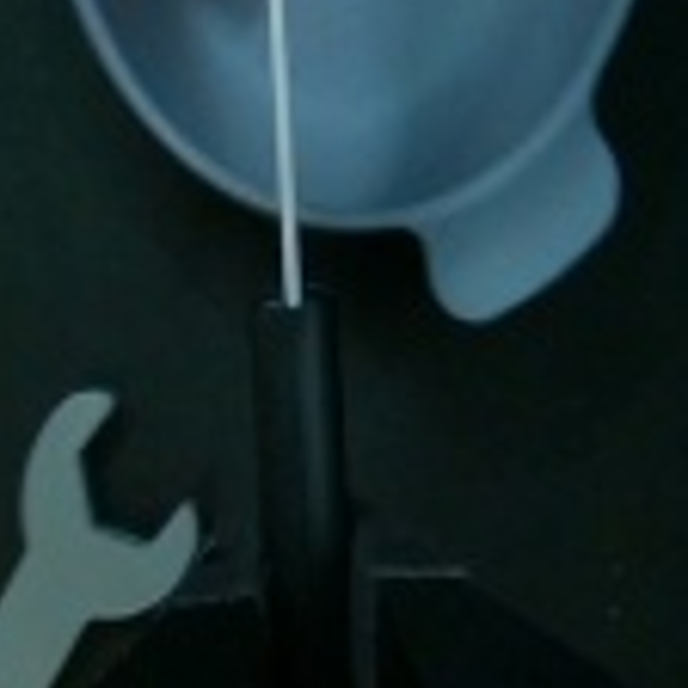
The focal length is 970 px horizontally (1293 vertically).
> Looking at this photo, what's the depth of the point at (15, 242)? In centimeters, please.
20.5
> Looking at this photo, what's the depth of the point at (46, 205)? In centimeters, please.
20.6
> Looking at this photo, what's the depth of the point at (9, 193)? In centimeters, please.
20.5
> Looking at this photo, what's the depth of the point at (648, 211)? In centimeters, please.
22.2
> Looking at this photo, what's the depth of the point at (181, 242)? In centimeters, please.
21.2
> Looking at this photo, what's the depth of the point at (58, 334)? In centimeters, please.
20.6
